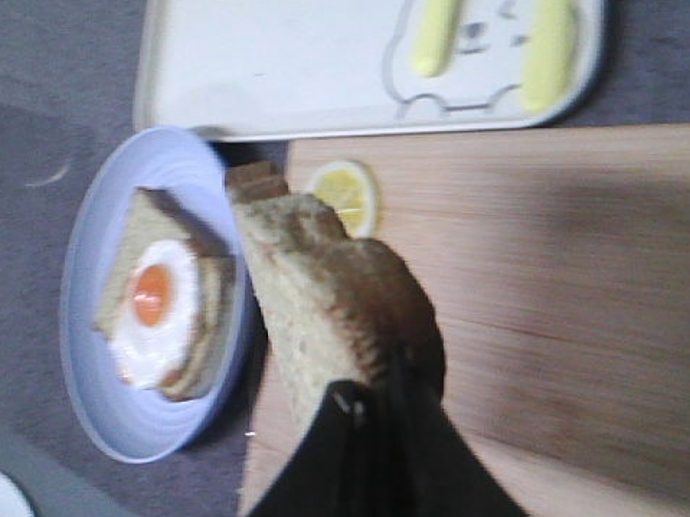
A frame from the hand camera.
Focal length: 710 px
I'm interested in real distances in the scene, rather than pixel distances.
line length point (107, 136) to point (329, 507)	58.7 centimetres
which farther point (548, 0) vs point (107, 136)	point (107, 136)
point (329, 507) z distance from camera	7.8 centimetres
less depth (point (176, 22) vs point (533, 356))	point (533, 356)
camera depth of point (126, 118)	59.2 centimetres
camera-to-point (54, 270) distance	64.6 centimetres
